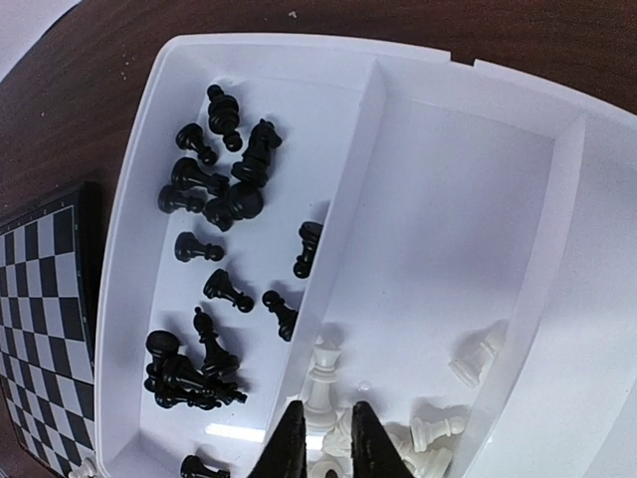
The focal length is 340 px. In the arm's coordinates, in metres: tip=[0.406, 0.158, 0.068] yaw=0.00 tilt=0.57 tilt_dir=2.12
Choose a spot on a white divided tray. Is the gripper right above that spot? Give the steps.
White divided tray: at (441, 169)
Where the gripper would land: (366, 365)
Offset right in the picture ≈ 0.035 m
Offset up in the picture ≈ 0.084 m
Picture right, in the arm's axes = (cos(yaw), sin(yaw)) = (cos(0.00), sin(0.00)) = (1.000, 0.000)
Picture up, in the arm's axes = (-sin(yaw), cos(yaw)) = (0.000, 1.000)
Move = offset right · picture right + offset up · picture up = 0.035 · (1.000, 0.000) + 0.084 · (0.000, 1.000) = (0.035, 0.084) m
Target = tip + move = (0.406, 0.158) + (0.035, 0.084) = (0.441, 0.242) m
Length of the move = √(0.035² + 0.084²) = 0.091 m
Lined up (within 0.02 m)? 0.091 ≥ 0.02, so no
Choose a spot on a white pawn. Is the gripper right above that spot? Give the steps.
White pawn: at (425, 432)
Where the gripper would land: (366, 365)
Offset right in the picture ≈ 0.029 m
Offset up in the picture ≈ -0.028 m
Picture right, in the arm's axes = (cos(yaw), sin(yaw)) = (cos(0.00), sin(0.00)) = (1.000, 0.000)
Picture up, in the arm's axes = (-sin(yaw), cos(yaw)) = (0.000, 1.000)
Move = offset right · picture right + offset up · picture up = 0.029 · (1.000, 0.000) + (-0.028) · (0.000, 1.000) = (0.029, -0.028) m
Target = tip + move = (0.406, 0.158) + (0.029, -0.028) = (0.435, 0.130) m
Length of the move = √(0.029² + (-0.028)²) = 0.040 m
Lined up (within 0.02 m)? 0.040 ≥ 0.02, so no
